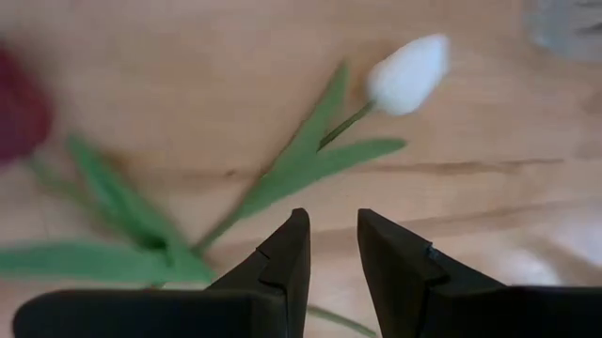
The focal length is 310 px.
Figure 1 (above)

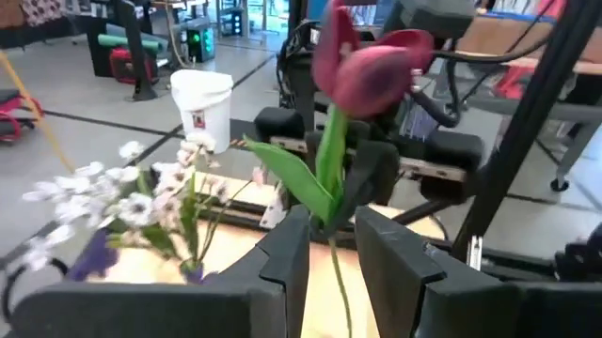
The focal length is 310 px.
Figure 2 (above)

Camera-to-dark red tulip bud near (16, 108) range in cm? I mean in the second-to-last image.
approximately 13.0 cm
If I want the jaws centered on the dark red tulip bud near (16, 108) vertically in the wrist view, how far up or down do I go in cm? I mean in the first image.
up: 3.7 cm
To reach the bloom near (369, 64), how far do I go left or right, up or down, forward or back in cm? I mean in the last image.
right: 2.7 cm; up: 5.4 cm; forward: 9.0 cm
